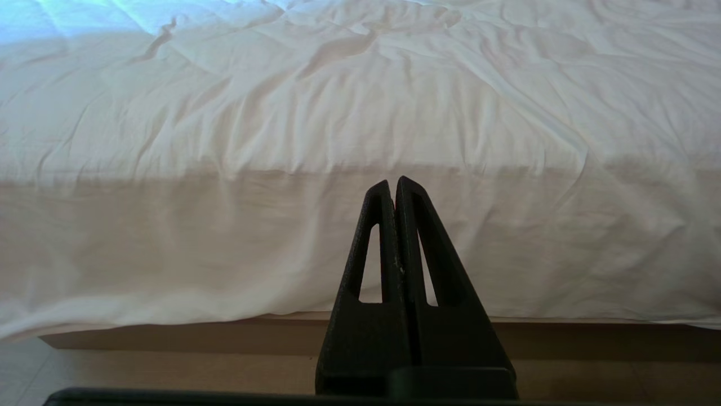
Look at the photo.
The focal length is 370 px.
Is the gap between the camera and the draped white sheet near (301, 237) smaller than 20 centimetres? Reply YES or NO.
NO
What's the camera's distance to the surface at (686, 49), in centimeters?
44.4 centimetres
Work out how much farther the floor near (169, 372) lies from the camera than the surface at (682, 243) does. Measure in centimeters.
41.6 centimetres
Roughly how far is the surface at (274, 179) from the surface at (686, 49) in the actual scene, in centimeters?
51.7 centimetres
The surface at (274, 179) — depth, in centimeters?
35.3 centimetres
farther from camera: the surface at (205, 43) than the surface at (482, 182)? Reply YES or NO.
YES
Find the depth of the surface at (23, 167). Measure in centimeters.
36.3 centimetres
